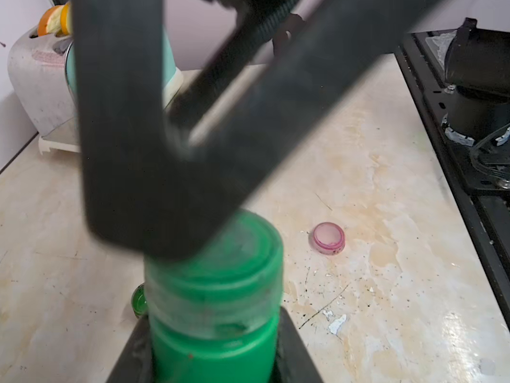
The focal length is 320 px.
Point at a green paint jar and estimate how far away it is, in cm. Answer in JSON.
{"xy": [215, 295], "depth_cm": 6.4}
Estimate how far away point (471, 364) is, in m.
0.255
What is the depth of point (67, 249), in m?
0.427
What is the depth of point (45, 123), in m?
0.542
